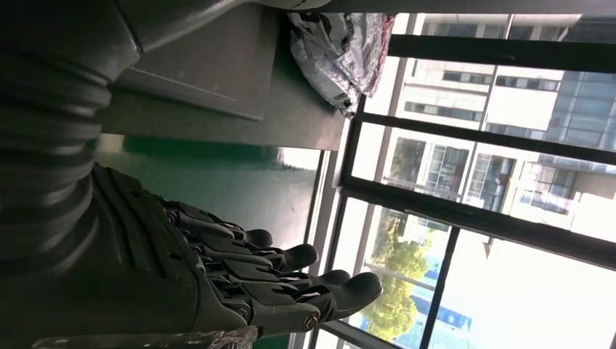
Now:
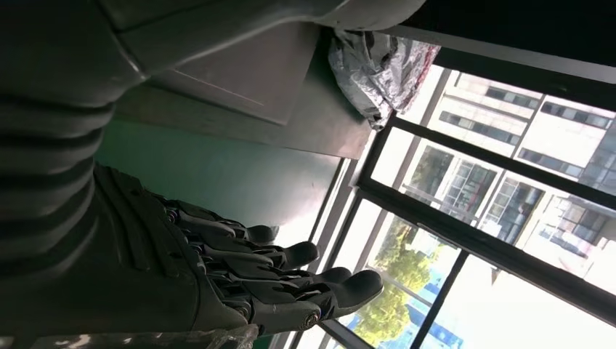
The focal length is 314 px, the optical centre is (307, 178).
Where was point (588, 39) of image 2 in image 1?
out of view
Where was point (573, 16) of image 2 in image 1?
out of view
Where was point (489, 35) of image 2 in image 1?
out of view
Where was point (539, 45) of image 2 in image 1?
out of view
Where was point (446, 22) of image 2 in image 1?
out of view
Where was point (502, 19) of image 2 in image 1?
out of view
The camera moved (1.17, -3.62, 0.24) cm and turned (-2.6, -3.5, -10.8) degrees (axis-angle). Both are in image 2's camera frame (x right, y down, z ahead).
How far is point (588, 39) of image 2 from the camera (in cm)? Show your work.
Match in image 1: out of view, so can't triangulate
Estimated depth ≈ 25.7 cm
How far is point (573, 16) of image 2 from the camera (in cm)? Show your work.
Match in image 1: out of view, so can't triangulate
Estimated depth ≈ 25.8 cm
